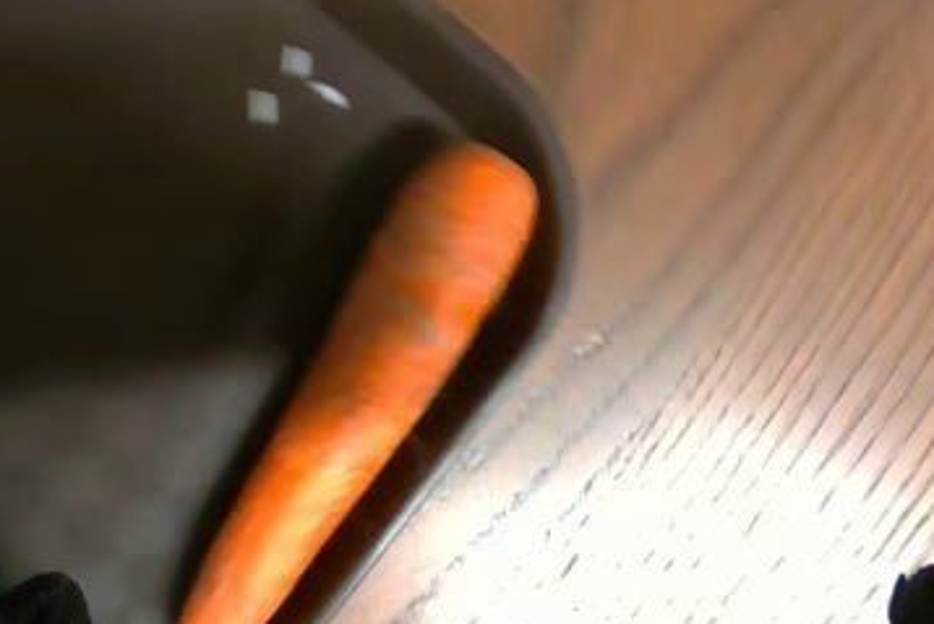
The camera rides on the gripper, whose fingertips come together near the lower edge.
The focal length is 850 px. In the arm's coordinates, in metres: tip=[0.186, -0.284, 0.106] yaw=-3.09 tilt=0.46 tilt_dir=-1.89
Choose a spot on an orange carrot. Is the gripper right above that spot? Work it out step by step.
Orange carrot: pixel (450, 238)
Going straight down, the gripper lands at: (412, 451)
Offset right in the image ~ 0.006 m
Offset up in the image ~ 0.047 m
Image right, in the arm's axes = (cos(yaw), sin(yaw)) = (cos(-3.09), sin(-3.09)) = (-0.999, -0.052)
Image up, in the arm's axes = (-sin(yaw), cos(yaw)) = (0.052, -0.999)
Move = offset right * image right + offset up * image up = 0.006 * (-0.999, -0.052) + 0.047 * (0.052, -0.999) = (-0.004, -0.047) m
New position = tip + move = (0.186, -0.284) + (-0.004, -0.047) = (0.182, -0.331) m
Length of the move = sqrt((-0.004)**2 + (-0.047)**2) = 0.047 m
Lined up (within 0.02 m)? 0.047 >= 0.02, so no
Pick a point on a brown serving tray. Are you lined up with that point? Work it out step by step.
Brown serving tray: pixel (22, 251)
Going straight down, the gripper lands at: (412, 451)
Offset right in the image ~ -0.086 m
Offset up in the image ~ 0.043 m
Image right, in the arm's axes = (cos(yaw), sin(yaw)) = (cos(-3.09), sin(-3.09)) = (-0.999, -0.052)
Image up, in the arm's axes = (-sin(yaw), cos(yaw)) = (0.052, -0.999)
Move = offset right * image right + offset up * image up = -0.086 * (-0.999, -0.052) + 0.043 * (0.052, -0.999) = (0.088, -0.038) m
New position = tip + move = (0.186, -0.284) + (0.088, -0.038) = (0.274, -0.322) m
Length of the move = sqrt(0.088**2 + (-0.038)**2) = 0.096 m
Lined up (within 0.02 m)? 0.096 >= 0.02, so no
